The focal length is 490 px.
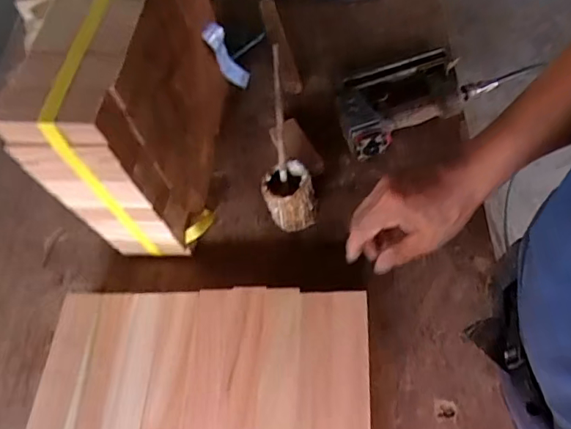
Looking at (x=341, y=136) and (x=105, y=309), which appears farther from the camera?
(x=341, y=136)

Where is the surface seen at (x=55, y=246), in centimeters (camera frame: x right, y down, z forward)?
(-34.2, 4.6, 80.4)

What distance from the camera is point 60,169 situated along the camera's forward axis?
0.542m

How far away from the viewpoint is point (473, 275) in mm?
654

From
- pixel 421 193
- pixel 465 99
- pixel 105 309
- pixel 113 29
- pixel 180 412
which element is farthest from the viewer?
pixel 465 99

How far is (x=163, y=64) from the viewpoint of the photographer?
24.88 inches

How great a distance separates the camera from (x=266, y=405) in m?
0.577

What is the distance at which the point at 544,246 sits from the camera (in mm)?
335

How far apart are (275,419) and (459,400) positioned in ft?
0.732

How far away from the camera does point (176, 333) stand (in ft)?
2.077

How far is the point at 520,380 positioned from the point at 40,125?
474 millimetres

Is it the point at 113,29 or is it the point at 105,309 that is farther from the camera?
the point at 105,309

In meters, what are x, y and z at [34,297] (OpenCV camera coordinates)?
(-0.349, 0.116, 0.760)

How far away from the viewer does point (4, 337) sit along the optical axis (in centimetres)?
73.8

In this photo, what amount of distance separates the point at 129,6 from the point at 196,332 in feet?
1.232

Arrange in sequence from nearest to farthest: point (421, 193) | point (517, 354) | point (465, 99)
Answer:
point (517, 354), point (421, 193), point (465, 99)

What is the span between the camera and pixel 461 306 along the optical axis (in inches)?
25.32

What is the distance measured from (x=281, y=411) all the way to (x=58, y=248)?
436mm

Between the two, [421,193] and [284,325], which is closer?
[421,193]

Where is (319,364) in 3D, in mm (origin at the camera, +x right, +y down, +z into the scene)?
(43, 177, 592)

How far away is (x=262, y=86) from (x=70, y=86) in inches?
18.20

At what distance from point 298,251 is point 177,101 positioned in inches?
10.50

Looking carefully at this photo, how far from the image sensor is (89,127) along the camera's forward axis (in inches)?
18.77
